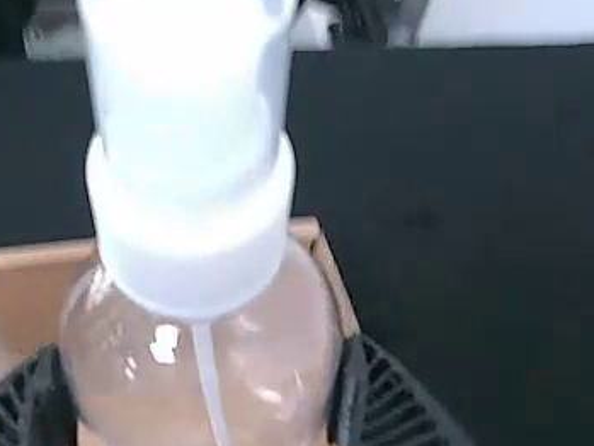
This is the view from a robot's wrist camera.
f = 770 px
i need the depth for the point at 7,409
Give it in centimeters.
11.0 cm
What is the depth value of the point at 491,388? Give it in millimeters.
276 mm
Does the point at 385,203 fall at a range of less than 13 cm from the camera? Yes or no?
No
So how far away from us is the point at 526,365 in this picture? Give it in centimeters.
28.4 cm
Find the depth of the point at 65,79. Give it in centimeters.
33.6 cm
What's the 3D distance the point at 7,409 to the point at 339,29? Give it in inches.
48.5 in
